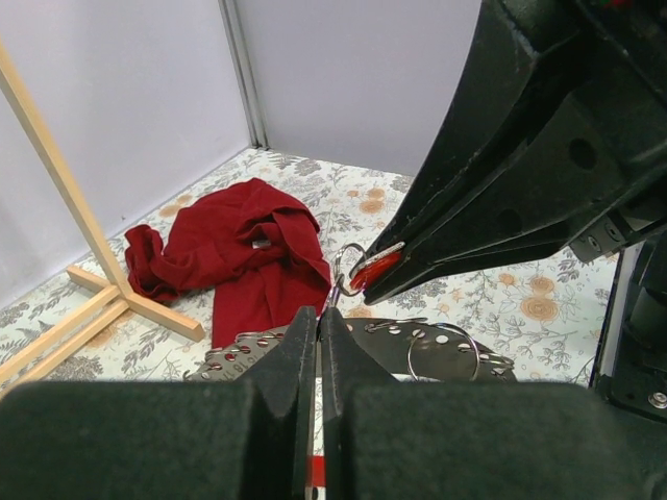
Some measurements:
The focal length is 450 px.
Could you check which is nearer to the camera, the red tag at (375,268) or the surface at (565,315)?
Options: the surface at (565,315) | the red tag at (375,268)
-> the red tag at (375,268)
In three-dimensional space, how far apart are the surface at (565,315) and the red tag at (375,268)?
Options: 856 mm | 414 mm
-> 414 mm
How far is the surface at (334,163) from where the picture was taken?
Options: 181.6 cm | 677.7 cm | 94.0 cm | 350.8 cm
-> 94.0 cm
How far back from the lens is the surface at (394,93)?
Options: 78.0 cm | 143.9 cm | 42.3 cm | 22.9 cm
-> 78.0 cm
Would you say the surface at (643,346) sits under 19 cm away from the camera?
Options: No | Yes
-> No
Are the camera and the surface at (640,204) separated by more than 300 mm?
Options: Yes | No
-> No
